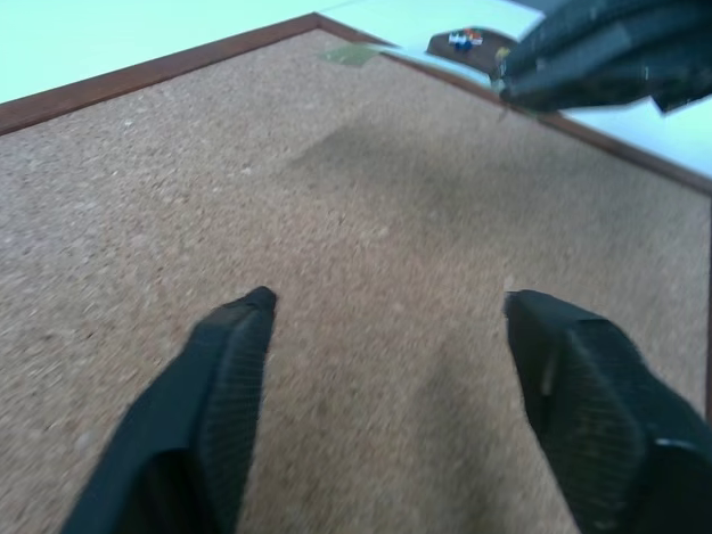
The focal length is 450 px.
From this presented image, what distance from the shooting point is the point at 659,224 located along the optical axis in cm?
20.9

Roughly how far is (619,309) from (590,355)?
113 millimetres

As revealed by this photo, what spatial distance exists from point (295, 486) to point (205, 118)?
164mm

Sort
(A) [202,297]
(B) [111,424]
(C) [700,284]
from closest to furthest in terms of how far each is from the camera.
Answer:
(B) [111,424] → (A) [202,297] → (C) [700,284]

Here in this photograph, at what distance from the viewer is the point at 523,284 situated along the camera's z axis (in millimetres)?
164

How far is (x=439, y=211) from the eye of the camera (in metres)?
0.186

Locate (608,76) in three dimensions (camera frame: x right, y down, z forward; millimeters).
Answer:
(66, -50, 117)

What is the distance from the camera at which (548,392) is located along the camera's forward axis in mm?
80

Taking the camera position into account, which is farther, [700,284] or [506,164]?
[506,164]

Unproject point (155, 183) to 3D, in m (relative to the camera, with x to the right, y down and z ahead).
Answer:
(-0.075, -0.031, 0.167)

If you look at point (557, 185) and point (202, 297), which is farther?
point (557, 185)

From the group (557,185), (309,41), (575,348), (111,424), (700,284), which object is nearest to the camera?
(575,348)

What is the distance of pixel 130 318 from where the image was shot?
125 millimetres

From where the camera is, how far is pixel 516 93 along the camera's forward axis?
11.7 cm

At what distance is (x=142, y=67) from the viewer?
223 millimetres

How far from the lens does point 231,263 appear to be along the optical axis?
0.146 metres

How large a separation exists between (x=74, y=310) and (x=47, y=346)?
0.041 feet

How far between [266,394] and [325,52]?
233 mm

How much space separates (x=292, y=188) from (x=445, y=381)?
9.6cm

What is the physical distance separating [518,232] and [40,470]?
0.173m

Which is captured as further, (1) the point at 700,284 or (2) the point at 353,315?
(1) the point at 700,284

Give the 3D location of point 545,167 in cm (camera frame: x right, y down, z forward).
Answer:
(9.6, -5.1, 22.8)

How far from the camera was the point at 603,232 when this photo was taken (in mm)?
197
